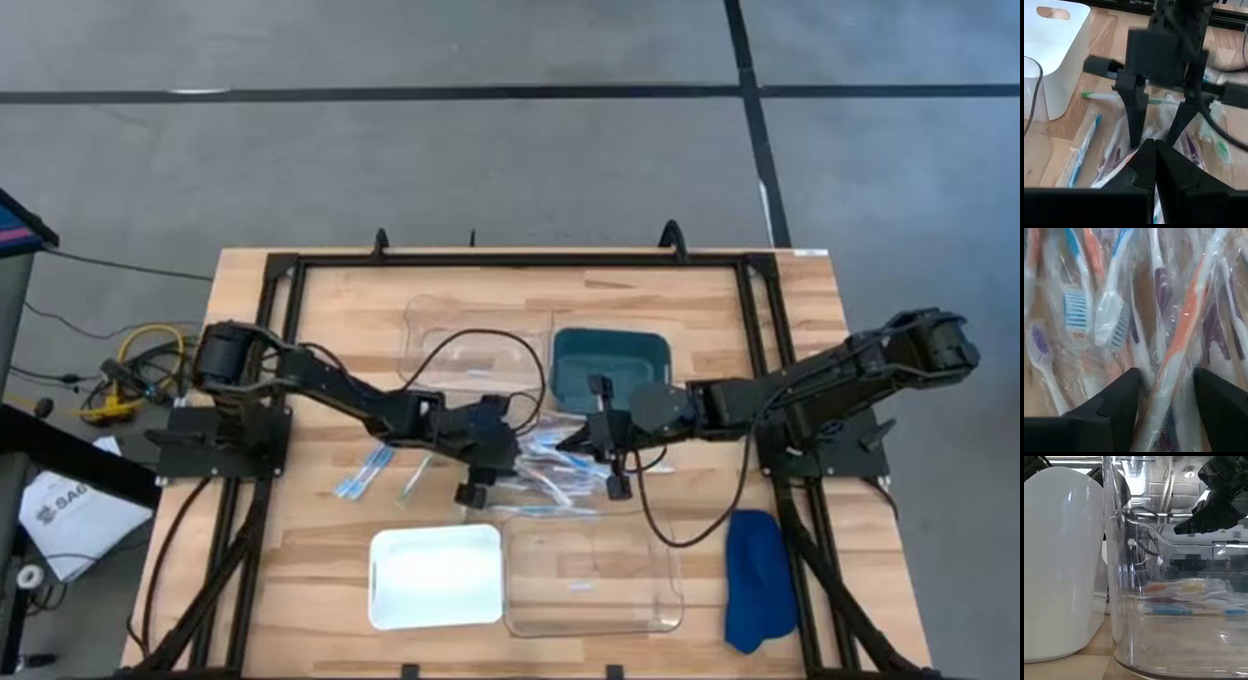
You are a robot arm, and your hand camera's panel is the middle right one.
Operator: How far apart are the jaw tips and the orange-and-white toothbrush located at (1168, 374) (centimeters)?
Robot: The gap is 0.7 centimeters.
